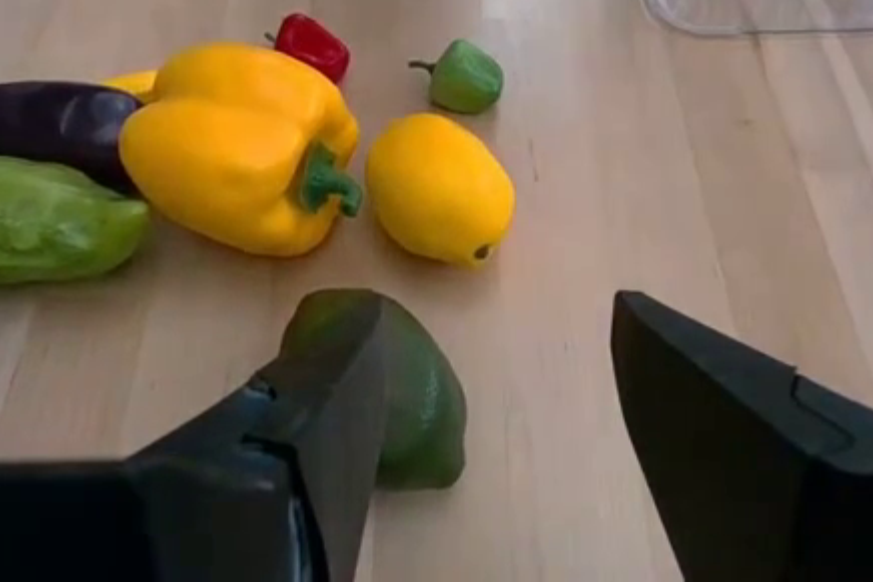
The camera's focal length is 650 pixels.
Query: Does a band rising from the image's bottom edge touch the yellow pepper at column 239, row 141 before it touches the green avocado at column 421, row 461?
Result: no
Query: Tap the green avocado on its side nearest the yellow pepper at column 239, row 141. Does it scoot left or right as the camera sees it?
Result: right
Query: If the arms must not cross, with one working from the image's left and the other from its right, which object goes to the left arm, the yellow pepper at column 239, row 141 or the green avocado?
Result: the yellow pepper
